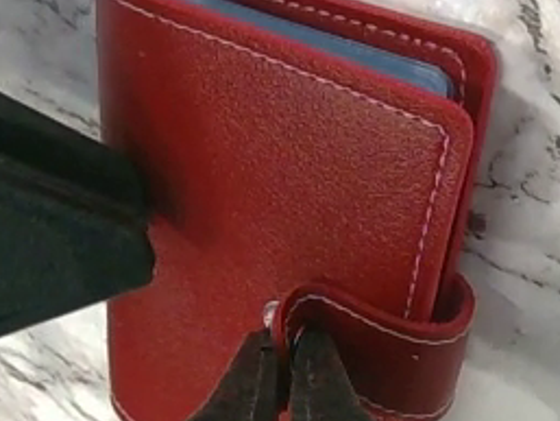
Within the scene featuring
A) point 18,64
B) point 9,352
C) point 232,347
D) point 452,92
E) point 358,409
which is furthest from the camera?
point 9,352

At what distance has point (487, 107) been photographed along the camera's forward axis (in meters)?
0.130

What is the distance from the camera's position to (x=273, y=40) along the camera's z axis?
0.435 feet

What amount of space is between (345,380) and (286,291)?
33 millimetres

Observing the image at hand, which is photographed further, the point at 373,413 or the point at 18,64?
the point at 18,64

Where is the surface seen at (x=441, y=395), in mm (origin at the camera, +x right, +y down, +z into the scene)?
(28, 32, 144)

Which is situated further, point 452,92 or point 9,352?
point 9,352

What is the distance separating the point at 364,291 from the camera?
140mm

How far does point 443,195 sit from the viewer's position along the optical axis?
0.409 ft

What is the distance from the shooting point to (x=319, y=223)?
5.49 inches

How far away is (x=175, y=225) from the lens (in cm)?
16.1

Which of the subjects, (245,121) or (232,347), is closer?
(245,121)

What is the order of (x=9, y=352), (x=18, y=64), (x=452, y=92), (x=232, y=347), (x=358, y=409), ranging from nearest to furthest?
(x=358, y=409), (x=452, y=92), (x=232, y=347), (x=18, y=64), (x=9, y=352)

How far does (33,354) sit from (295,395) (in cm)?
15.8

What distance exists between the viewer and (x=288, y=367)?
13.2 cm

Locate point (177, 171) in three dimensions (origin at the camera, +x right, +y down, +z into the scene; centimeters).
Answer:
(-1.8, -0.7, 15.5)

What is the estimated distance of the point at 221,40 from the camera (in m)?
0.137

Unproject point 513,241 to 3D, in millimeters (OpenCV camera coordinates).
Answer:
(39, 5, 140)

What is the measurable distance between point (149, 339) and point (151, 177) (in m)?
0.039

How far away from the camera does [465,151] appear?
120mm

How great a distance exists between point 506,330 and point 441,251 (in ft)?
0.094
